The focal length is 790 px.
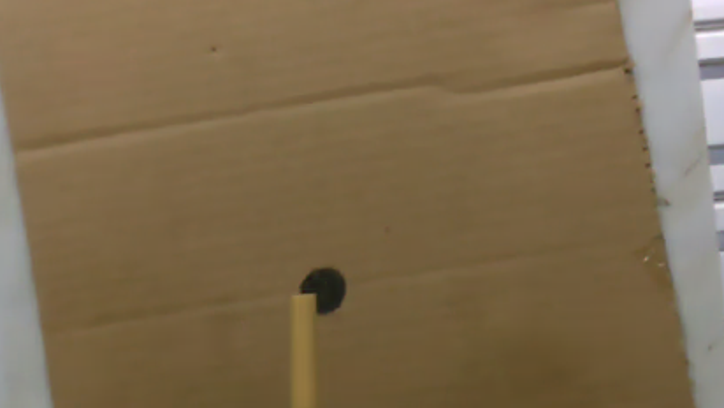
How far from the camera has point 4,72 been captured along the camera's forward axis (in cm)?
36.8

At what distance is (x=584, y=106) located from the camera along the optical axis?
0.37m

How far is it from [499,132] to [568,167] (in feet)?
0.11

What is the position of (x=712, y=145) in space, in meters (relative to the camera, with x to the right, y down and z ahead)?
(0.161, -0.027, 0.378)

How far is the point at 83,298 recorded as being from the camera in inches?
14.36

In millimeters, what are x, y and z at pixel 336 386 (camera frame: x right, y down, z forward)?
(-12, 83, 363)

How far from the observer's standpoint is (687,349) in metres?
0.37

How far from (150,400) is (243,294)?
0.214 feet

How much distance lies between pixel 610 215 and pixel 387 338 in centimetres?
11.6

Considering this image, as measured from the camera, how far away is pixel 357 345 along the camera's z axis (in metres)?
0.36

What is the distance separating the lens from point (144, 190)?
0.37 m

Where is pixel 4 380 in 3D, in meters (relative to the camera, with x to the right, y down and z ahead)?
(-0.169, 0.084, 0.368)

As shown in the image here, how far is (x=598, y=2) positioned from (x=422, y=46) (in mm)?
81

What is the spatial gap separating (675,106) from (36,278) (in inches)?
12.10

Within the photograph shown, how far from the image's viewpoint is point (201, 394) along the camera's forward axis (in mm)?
363

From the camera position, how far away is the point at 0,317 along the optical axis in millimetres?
369

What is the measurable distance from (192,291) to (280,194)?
61 millimetres

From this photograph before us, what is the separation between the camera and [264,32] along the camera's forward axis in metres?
0.37
